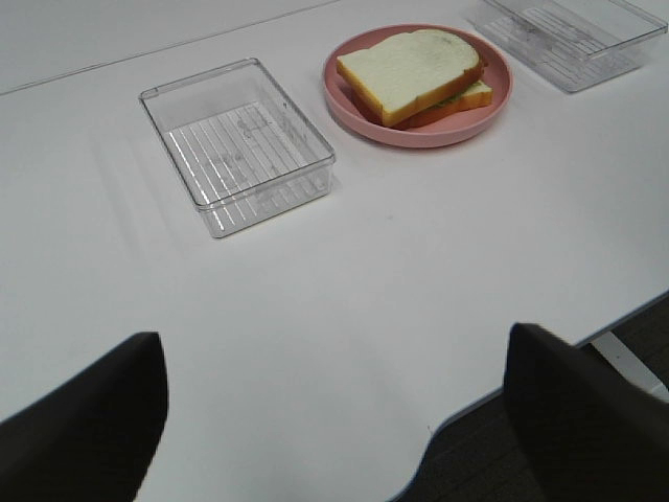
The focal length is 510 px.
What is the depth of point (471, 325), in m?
0.402
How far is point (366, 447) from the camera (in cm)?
34.4
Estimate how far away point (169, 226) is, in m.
0.477
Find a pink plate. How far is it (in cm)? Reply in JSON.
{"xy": [456, 128], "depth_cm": 54.9}
